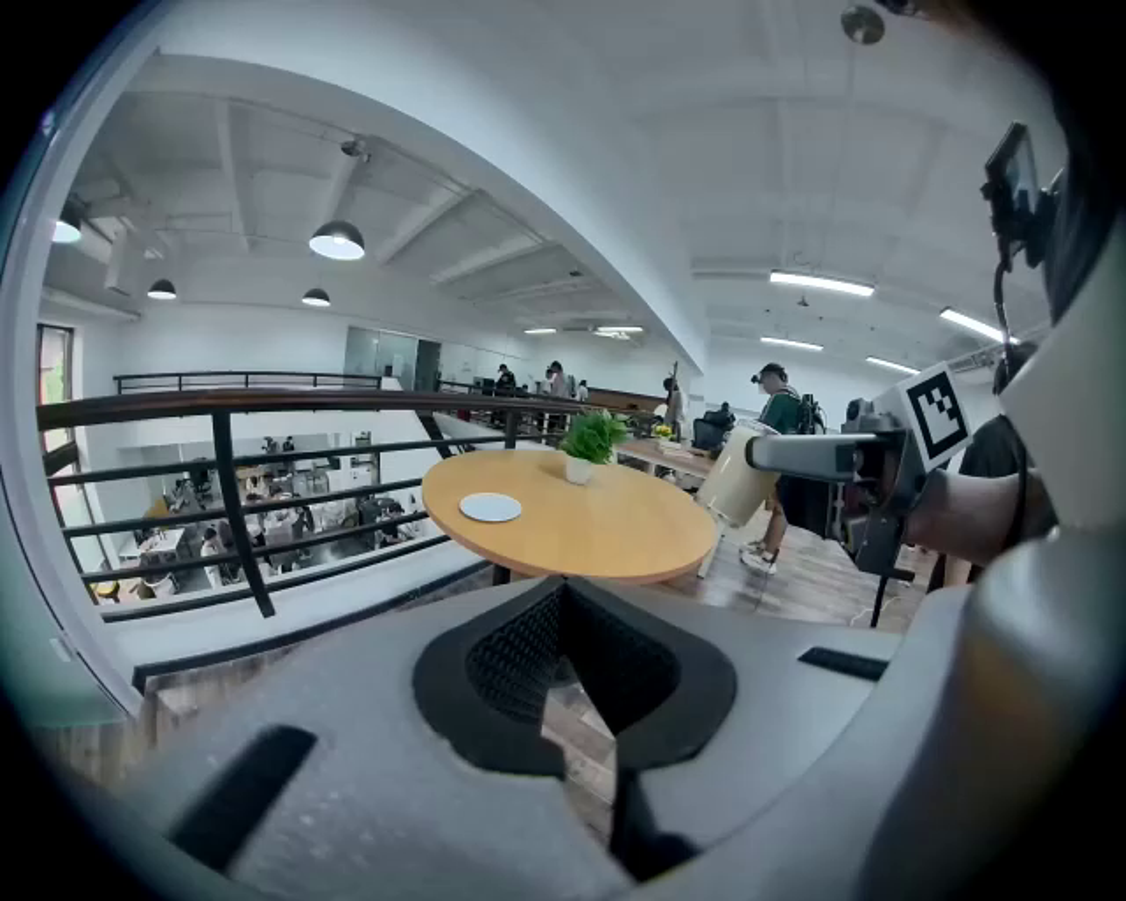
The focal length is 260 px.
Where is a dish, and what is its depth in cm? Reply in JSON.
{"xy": [489, 509], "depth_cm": 62.6}
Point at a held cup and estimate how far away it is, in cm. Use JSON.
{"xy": [739, 481], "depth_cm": 18.3}
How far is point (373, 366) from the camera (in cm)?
511.4
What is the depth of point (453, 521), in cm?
55.2
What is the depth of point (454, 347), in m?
6.385
